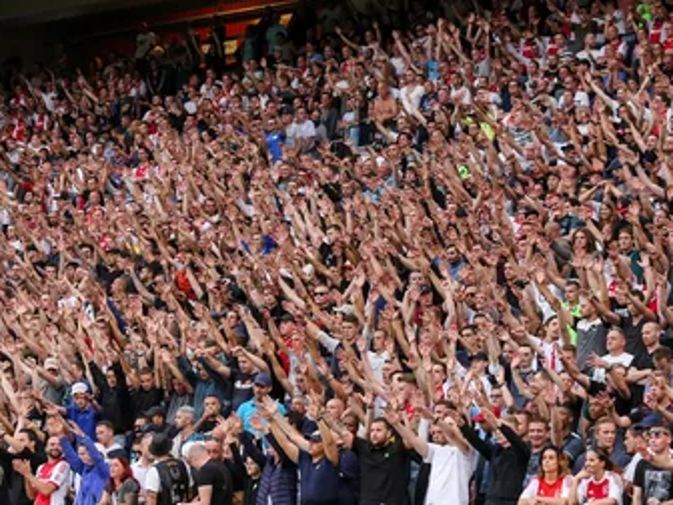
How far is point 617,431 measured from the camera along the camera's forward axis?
45.0 feet

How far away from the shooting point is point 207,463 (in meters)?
14.7

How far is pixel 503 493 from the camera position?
13573mm

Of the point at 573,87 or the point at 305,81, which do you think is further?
the point at 305,81

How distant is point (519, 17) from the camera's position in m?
24.0

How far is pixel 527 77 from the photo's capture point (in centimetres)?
2206

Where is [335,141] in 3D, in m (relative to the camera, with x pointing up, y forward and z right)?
(1.39, 23.06, -0.01)

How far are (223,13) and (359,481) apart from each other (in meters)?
20.1

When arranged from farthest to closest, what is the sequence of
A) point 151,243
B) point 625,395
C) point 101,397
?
point 151,243 → point 101,397 → point 625,395

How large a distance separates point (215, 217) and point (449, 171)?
346 cm

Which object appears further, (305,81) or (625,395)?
(305,81)

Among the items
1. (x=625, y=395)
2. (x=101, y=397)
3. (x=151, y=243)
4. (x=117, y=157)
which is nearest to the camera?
(x=625, y=395)

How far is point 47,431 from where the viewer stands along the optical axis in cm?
1694

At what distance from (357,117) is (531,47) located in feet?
7.71

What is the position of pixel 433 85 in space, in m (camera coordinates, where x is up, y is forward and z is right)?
(2.05, 22.69, 1.19)

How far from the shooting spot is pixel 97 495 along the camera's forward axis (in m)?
15.7

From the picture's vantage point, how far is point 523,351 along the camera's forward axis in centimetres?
1529

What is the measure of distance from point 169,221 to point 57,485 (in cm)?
630

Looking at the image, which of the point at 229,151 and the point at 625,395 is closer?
the point at 625,395

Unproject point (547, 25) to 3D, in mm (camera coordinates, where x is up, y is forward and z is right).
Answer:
(2853, 23215, 2651)

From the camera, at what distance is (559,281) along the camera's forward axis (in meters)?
16.7

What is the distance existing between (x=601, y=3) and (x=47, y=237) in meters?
7.58

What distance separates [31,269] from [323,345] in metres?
5.78
